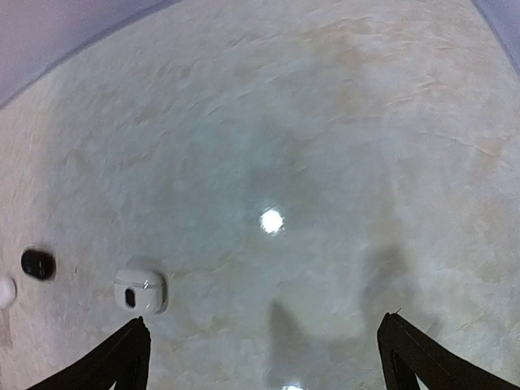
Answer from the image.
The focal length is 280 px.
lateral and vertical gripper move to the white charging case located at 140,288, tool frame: Left: 11 cm and down: 9 cm
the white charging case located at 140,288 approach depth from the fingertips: 11 cm
